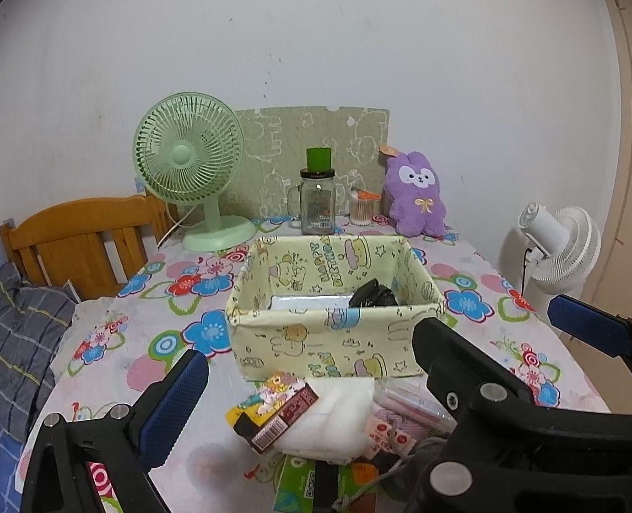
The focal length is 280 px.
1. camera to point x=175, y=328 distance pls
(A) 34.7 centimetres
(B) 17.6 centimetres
(A)
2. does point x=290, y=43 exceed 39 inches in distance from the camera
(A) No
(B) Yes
(A)
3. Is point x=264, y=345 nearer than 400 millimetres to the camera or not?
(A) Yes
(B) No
(A)
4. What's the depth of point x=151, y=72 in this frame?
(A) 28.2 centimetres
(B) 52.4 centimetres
(B)
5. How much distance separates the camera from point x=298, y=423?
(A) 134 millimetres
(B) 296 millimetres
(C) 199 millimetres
(C)
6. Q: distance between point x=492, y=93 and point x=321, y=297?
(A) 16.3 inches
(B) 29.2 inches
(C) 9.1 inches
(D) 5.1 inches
(B)
